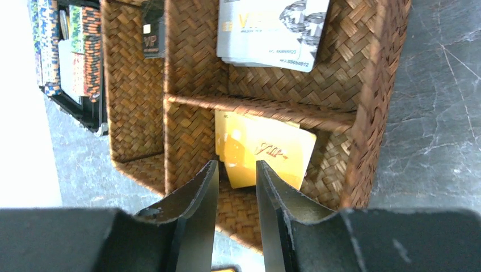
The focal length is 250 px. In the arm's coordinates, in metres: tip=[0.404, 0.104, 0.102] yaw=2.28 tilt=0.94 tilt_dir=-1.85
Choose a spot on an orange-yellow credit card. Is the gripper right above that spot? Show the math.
Orange-yellow credit card: at (259, 139)
Going straight down, the gripper lands at: (288, 148)
Error right in the image ≈ -0.029 m
Error up in the image ≈ 0.005 m
Image right, in the arm's axes = (cos(yaw), sin(yaw)) = (cos(2.28), sin(2.28)) = (-0.651, 0.759)
Image up, in the arm's axes = (-sin(yaw), cos(yaw)) = (-0.759, -0.651)
Move = error right × image right + error up × image up = -0.029 × (-0.651, 0.759) + 0.005 × (-0.759, -0.651) = (0.015, -0.025) m
New position = tip + move = (0.404, 0.104) + (0.015, -0.025) = (0.419, 0.079) m
Length of the move = √(0.015² + (-0.025)²) = 0.029 m
Lined up (within 0.02 m)? 0.029 ≥ 0.02, so no
